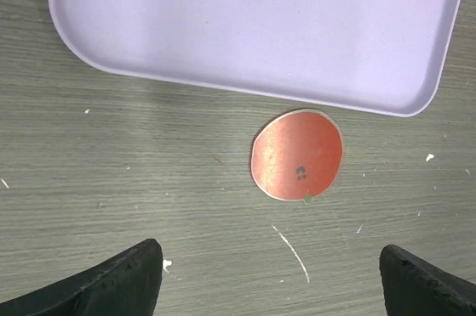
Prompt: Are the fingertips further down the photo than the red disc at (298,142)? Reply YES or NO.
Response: YES.

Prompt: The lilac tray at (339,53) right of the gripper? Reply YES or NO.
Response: YES

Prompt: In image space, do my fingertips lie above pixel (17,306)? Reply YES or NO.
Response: YES.

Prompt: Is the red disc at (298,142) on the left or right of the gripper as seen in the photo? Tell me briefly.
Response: Looks like right.

